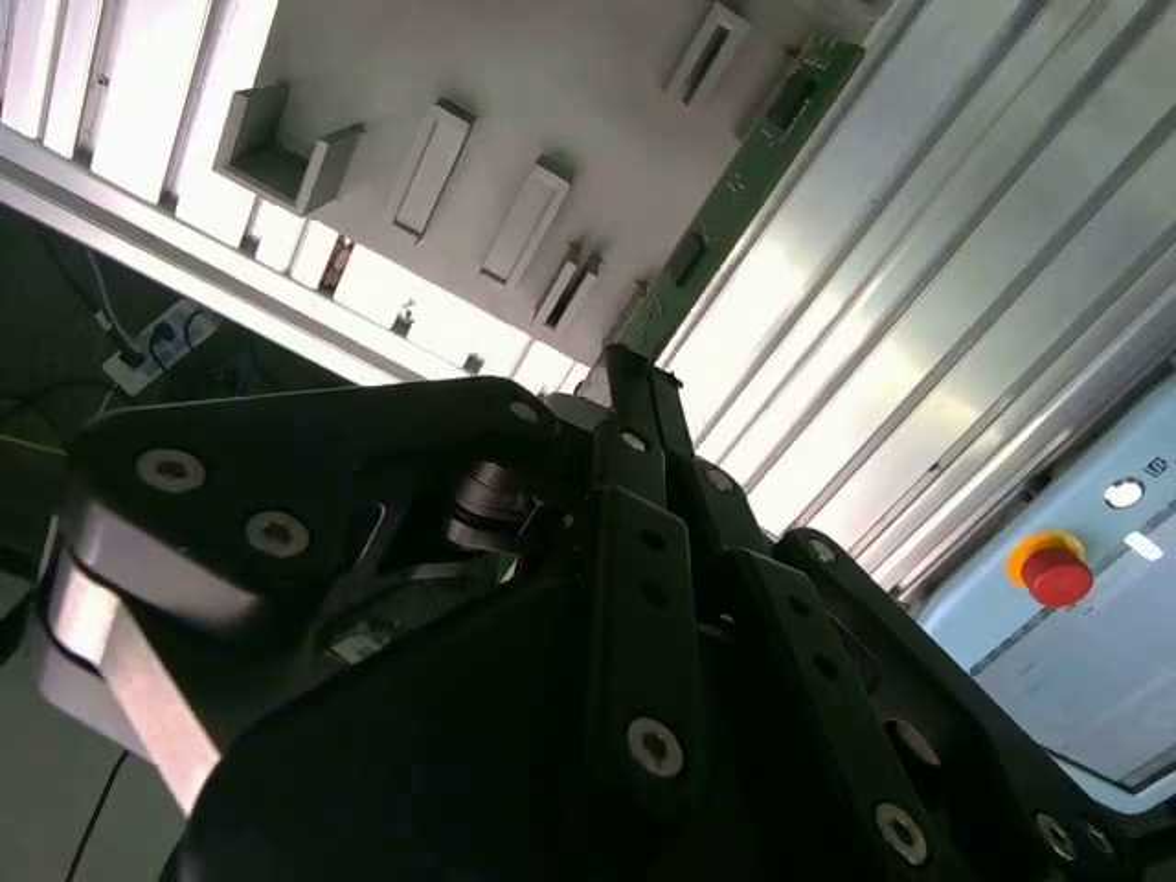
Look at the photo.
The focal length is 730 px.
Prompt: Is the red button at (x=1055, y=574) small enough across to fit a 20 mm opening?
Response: Nope.

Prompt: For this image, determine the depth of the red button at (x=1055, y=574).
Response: 350 mm.

